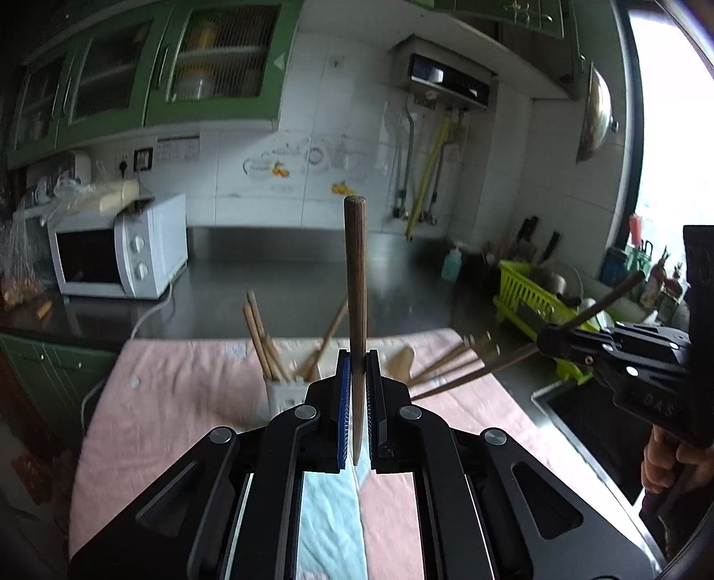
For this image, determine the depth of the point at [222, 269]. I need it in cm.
86.6 centimeters
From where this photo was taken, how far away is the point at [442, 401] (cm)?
46.7 centimeters
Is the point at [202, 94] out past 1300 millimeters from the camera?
No
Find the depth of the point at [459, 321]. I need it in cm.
79.0 centimeters
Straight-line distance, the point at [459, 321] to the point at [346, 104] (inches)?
33.7 inches
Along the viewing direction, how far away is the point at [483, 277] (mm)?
1021 millimeters
